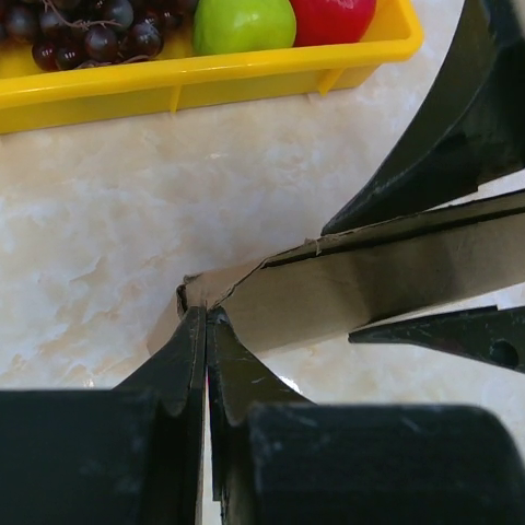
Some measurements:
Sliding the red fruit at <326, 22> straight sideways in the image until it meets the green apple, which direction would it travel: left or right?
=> left
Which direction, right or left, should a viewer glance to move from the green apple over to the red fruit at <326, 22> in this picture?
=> right
